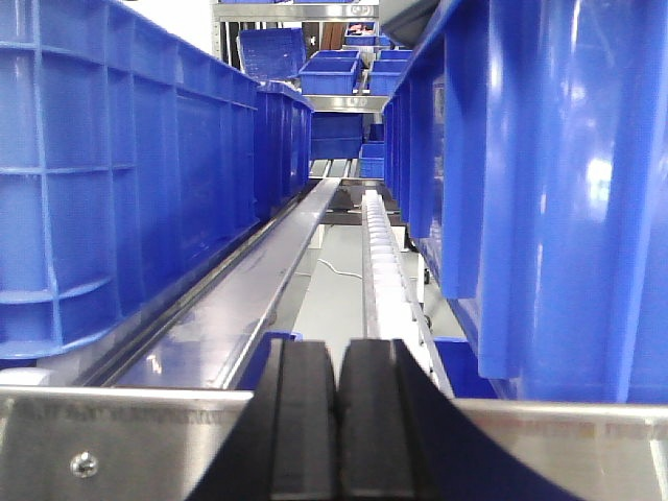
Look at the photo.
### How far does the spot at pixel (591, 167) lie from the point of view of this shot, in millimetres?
approx. 175 millimetres

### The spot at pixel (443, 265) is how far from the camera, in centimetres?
approx. 30.2 centimetres

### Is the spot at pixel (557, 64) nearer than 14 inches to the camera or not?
yes

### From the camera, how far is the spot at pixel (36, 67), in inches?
approx. 8.6 inches

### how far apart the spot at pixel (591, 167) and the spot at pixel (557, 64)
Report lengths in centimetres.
approx. 3.6 centimetres

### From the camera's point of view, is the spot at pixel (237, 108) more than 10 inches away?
yes

